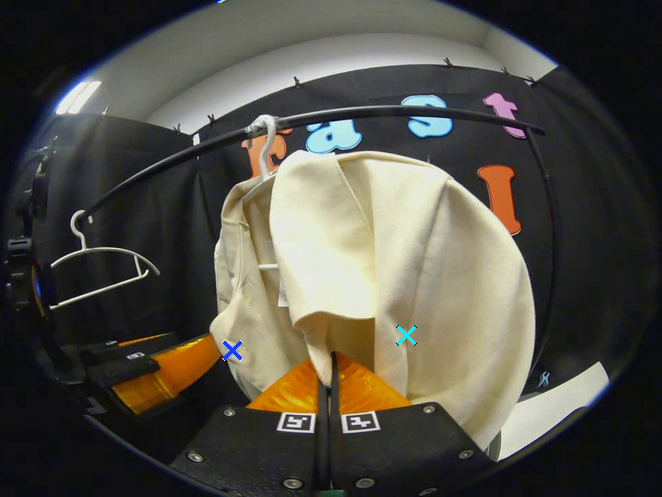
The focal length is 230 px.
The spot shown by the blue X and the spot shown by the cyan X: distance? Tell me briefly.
About 20.6 centimetres apart.
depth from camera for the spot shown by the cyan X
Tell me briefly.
Roughly 11.0 centimetres from the viewpoint.
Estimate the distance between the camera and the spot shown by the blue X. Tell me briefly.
Approximately 21.4 centimetres.
